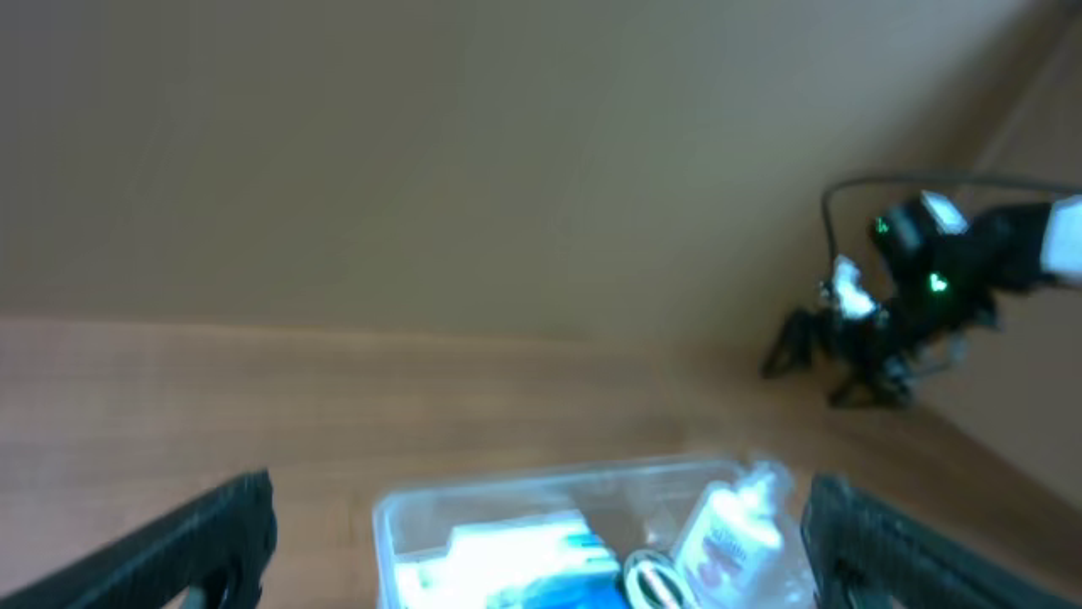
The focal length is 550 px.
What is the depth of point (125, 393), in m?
0.510
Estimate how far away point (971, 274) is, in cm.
44.6
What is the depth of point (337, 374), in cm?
61.3
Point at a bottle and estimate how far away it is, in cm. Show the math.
Position in the image: (731, 543)
Edges: (695, 511), (779, 555)
Size in the image = sqrt((779 - 695)^2 + (555 - 511)^2) = 95 px
Actual size ≈ 6.7 cm
Depth = focal length * actual size / size in the image = 550 * 6.7 / 95 = 38.8 cm
